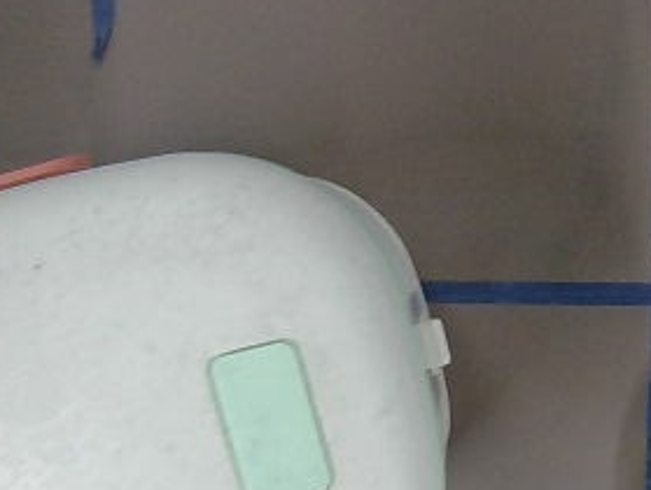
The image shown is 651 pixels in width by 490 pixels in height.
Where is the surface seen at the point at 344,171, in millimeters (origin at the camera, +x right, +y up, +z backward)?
(9, 32, -483)

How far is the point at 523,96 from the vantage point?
1.535 feet

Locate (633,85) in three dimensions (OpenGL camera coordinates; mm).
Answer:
(132, 69, -460)

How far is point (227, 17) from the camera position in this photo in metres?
0.489

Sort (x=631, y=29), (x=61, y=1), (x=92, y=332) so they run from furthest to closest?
(x=61, y=1), (x=631, y=29), (x=92, y=332)

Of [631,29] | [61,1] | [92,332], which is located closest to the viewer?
[92,332]

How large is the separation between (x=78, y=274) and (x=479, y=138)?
219mm

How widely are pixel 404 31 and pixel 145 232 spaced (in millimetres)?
209

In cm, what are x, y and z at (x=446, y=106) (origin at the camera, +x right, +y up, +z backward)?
(5.3, 6.0, -47.4)

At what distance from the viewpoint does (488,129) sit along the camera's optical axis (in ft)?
1.546

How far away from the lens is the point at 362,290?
0.307 m

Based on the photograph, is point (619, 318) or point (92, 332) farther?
point (619, 318)

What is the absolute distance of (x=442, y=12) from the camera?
0.473 m

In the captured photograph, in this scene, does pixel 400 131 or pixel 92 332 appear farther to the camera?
pixel 400 131

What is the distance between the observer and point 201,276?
0.995 ft

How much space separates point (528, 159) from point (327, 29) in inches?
4.08

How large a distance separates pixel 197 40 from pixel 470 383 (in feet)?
0.631

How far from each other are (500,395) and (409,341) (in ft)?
0.554

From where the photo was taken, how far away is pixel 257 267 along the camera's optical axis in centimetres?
30.2

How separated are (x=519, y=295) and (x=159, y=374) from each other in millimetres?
213

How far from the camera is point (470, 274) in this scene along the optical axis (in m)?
0.475

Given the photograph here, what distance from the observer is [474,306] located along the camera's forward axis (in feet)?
1.560
